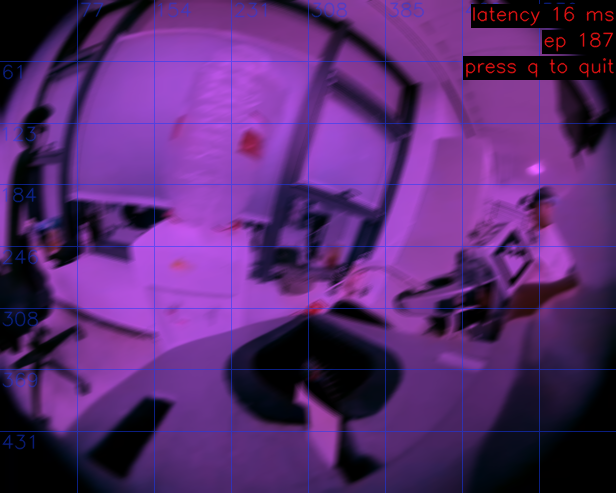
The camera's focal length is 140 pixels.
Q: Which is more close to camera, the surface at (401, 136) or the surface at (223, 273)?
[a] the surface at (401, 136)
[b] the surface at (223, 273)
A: [b] the surface at (223, 273)
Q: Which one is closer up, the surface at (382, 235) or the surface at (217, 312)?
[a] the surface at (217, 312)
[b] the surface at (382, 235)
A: [a] the surface at (217, 312)
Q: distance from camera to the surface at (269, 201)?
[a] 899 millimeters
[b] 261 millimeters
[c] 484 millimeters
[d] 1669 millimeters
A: [a] 899 millimeters
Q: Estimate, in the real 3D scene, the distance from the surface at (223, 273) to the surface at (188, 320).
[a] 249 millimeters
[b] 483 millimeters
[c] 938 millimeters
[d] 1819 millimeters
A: [a] 249 millimeters
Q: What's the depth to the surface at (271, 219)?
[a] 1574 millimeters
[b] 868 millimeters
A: [b] 868 millimeters
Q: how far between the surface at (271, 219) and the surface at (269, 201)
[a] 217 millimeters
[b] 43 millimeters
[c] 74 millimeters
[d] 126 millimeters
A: [d] 126 millimeters
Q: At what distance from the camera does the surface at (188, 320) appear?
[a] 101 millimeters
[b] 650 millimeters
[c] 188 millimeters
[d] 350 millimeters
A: [d] 350 millimeters
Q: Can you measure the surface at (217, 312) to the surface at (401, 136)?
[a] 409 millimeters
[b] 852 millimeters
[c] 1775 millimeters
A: [c] 1775 millimeters
